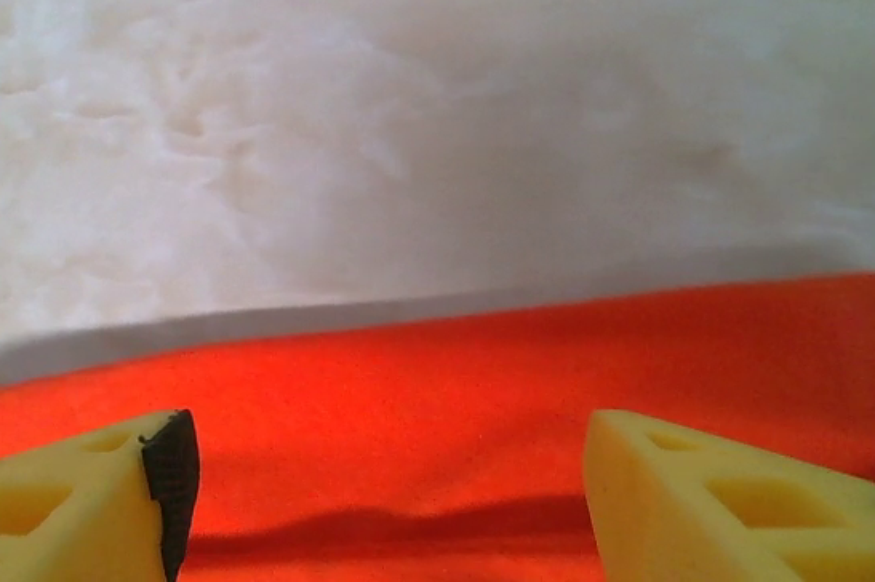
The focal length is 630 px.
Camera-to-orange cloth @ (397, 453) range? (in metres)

0.161

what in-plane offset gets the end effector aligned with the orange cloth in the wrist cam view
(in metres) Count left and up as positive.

[-0.003, -0.055]

